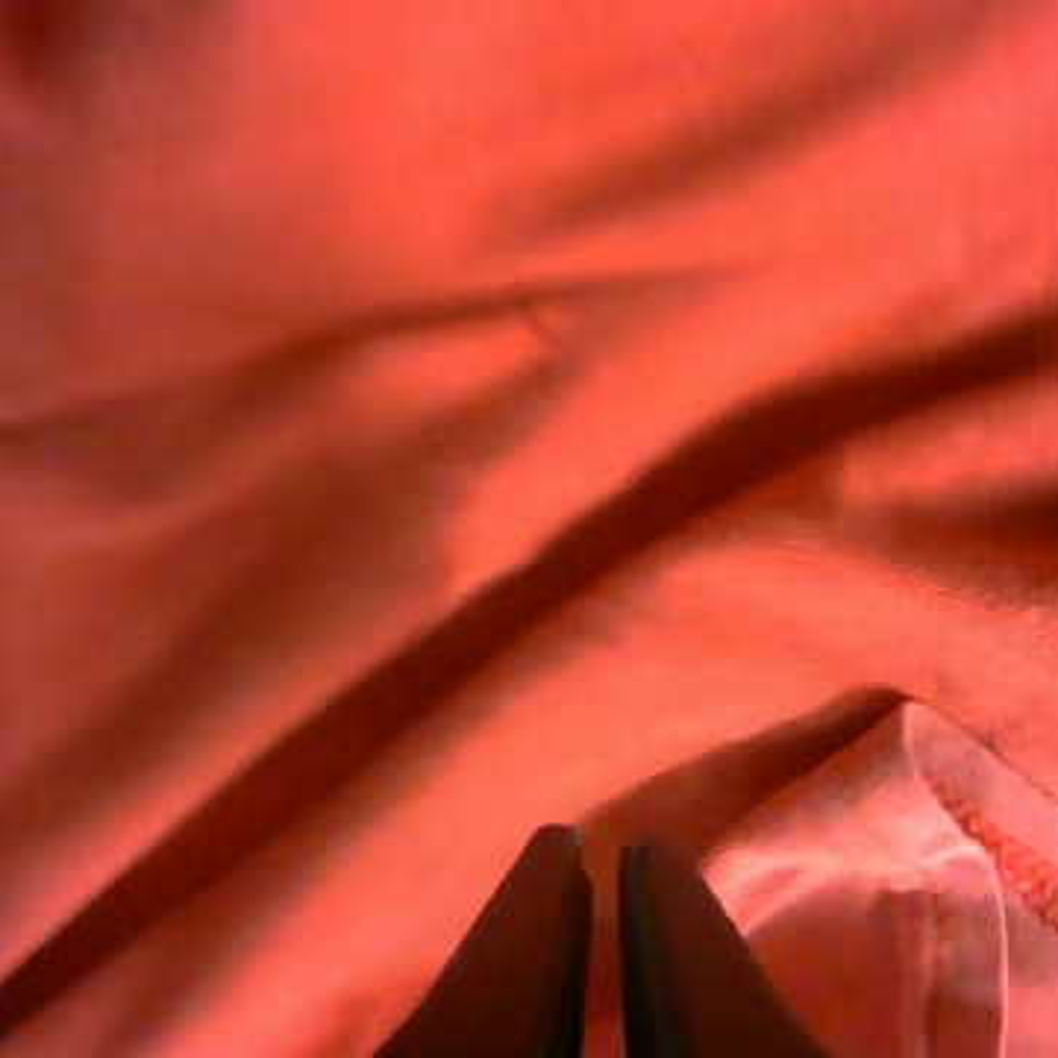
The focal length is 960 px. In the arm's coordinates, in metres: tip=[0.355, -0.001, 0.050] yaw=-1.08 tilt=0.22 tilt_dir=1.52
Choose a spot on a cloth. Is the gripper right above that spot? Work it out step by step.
Cloth: at (780, 430)
Going straight down, the gripper lands at: (664, 658)
Offset right in the picture ≈ 0.014 m
Offset up in the picture ≈ 0.033 m
Picture right, in the arm's axes = (cos(yaw), sin(yaw)) = (cos(-1.08), sin(-1.08)) = (0.471, -0.882)
Picture up, in the arm's axes = (-sin(yaw), cos(yaw)) = (0.882, 0.471)
Move = offset right × picture right + offset up × picture up = 0.014 × (0.471, -0.882) + 0.033 × (0.882, 0.471) = (0.036, 0.003) m
Target = tip + move = (0.355, -0.001) + (0.036, 0.003) = (0.391, 0.002) m
Length of the move = √(0.036² + 0.003²) = 0.036 m
Lined up (within 0.02 m)? 0.036 ≥ 0.02, so no
